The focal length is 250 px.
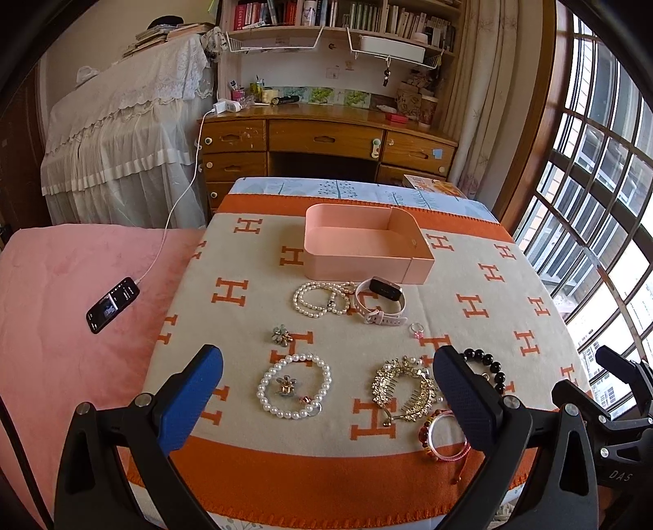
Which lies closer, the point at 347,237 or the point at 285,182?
the point at 347,237

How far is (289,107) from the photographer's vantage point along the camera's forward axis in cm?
103.3

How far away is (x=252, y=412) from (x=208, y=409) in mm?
46

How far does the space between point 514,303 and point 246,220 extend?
1.616 feet

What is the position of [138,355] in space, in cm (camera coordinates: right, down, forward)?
(-34.8, 14.7, 35.6)

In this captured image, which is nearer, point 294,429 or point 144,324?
point 294,429

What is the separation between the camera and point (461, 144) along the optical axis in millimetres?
873

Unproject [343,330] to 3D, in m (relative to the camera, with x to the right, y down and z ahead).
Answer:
(0.021, 0.063, 0.289)

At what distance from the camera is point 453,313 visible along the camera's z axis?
0.316 meters

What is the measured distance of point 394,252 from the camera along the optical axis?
394 millimetres

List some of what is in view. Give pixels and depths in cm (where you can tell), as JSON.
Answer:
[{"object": "small ring", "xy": [416, 329]}, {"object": "flower brooch", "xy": [283, 336], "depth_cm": 26.8}, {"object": "empty pink box", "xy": [363, 245], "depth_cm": 39.9}, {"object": "gold hair comb", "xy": [404, 389], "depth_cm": 24.0}, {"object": "wooden desk", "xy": [327, 143], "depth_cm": 96.1}, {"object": "pink watch", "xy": [380, 300], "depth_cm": 32.5}]

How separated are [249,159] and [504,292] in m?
1.090

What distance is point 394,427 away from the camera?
212 millimetres

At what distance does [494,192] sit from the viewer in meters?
0.855

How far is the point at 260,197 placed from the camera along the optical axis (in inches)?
19.12

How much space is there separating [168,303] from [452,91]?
1.390m

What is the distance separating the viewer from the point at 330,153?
995 mm

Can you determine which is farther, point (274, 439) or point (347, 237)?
point (347, 237)
